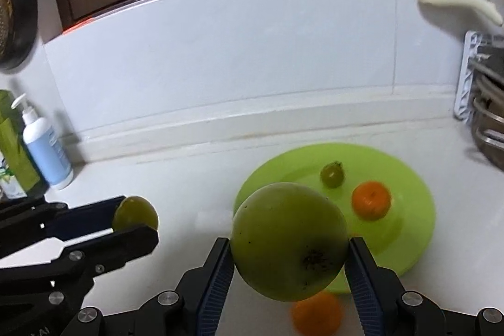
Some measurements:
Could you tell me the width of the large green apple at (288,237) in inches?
1.8 inches.
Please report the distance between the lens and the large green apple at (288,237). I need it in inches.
3.8 inches.
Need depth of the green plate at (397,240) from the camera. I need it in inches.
10.5 inches.
